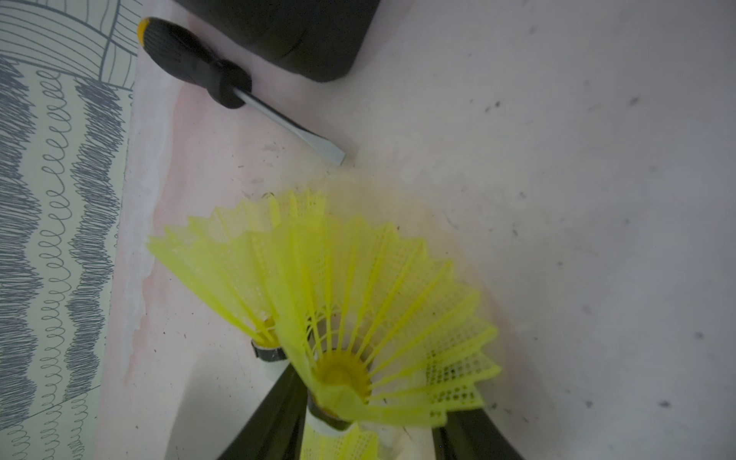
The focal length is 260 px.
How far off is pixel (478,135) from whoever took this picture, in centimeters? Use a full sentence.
Seen from the camera, pixel (478,135) lies at a depth of 8.3 cm.
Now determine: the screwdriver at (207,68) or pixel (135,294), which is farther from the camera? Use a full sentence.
Given the screwdriver at (207,68) and pixel (135,294), the farther one from the lens is pixel (135,294).
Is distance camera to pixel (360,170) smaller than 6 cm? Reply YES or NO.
NO
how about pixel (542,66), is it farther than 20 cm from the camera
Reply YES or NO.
NO
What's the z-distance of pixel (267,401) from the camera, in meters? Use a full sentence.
Pixel (267,401) has a depth from the camera of 0.072 m.
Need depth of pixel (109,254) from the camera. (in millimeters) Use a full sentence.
Pixel (109,254) sits 305 mm from the camera.
